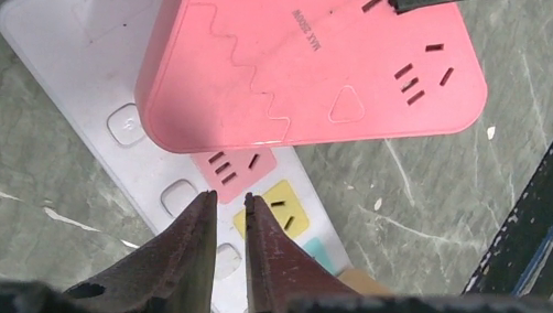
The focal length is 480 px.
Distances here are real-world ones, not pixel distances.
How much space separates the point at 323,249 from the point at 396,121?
0.345 ft

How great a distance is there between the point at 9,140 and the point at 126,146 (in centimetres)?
5.3

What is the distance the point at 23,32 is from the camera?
0.164m

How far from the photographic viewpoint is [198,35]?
0.473 feet

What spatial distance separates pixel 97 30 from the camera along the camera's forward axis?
175 millimetres

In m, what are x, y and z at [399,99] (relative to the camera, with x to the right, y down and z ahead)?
(0.045, -0.021, 0.179)

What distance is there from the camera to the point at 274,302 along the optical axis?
0.227 feet

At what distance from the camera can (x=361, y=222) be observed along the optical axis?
0.315 m

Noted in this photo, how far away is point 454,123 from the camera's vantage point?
19.3 centimetres

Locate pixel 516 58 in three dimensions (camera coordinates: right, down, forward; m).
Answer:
(0.168, -0.069, 0.342)

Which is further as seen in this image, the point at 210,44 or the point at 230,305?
the point at 230,305

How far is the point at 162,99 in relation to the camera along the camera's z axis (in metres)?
0.149

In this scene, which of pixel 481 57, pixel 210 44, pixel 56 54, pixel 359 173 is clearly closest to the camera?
pixel 210 44

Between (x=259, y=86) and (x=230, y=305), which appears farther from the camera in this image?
(x=230, y=305)

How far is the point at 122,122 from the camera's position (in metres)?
0.189

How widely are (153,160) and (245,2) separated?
86mm

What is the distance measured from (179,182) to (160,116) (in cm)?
6.4

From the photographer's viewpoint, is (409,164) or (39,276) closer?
(39,276)

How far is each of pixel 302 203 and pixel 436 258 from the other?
0.545ft

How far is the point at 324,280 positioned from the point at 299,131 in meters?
0.092

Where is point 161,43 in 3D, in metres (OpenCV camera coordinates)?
(-0.037, -0.036, 0.148)

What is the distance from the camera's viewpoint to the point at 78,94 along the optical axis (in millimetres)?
178

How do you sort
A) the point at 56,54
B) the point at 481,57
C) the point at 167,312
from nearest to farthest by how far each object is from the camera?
the point at 167,312 < the point at 56,54 < the point at 481,57
